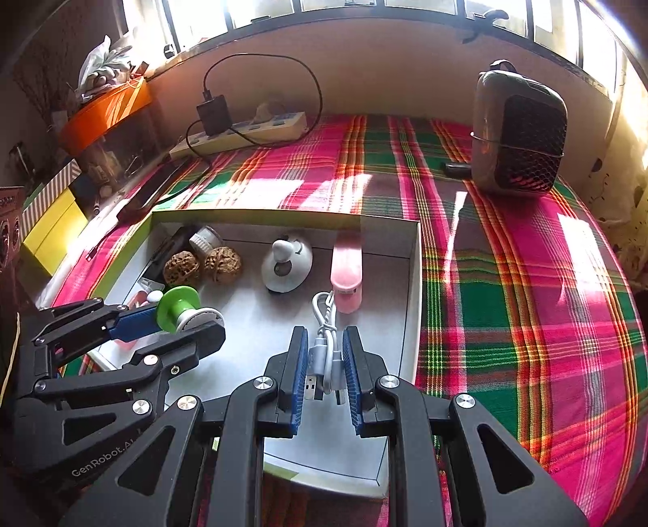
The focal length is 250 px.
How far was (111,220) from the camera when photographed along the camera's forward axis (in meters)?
0.295

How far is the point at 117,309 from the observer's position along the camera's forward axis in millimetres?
112

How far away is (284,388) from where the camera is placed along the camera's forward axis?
2.97 inches

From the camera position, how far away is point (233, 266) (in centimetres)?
16.4

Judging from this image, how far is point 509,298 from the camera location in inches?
5.48

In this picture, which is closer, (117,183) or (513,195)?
(513,195)

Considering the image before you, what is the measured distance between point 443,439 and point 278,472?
0.063m

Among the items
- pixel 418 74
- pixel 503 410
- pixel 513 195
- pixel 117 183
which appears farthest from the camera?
pixel 117 183

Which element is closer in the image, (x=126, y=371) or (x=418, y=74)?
(x=126, y=371)

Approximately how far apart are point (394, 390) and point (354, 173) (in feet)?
0.733

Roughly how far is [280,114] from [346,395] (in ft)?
1.465

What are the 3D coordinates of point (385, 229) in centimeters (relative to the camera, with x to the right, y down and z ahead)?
(4.0, -2.7, 15.4)

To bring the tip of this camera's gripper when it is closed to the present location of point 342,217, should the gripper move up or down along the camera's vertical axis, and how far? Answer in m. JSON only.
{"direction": "up", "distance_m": 0.071}

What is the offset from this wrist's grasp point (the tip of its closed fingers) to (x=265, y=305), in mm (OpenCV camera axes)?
(-39, -15, 33)

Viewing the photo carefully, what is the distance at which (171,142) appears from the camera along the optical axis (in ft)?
1.582

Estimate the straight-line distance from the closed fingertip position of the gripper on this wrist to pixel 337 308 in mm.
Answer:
23

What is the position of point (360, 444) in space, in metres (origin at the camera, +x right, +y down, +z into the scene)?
(0.019, 0.087, 0.102)

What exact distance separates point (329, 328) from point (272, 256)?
0.212 feet

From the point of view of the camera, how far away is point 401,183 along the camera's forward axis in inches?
9.07

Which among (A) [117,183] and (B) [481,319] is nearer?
(B) [481,319]

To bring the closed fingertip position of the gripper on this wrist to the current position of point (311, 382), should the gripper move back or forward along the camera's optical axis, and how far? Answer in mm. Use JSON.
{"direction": "back", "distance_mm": 24}

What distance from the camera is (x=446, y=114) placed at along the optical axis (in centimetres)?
34.6

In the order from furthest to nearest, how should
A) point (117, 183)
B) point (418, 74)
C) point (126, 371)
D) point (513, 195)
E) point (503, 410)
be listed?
1. point (117, 183)
2. point (418, 74)
3. point (513, 195)
4. point (503, 410)
5. point (126, 371)

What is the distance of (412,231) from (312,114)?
1.254 ft

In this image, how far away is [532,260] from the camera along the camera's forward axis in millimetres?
155

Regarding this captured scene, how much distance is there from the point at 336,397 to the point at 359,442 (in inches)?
1.08

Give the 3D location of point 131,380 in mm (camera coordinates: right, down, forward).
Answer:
(-77, 44, 71)
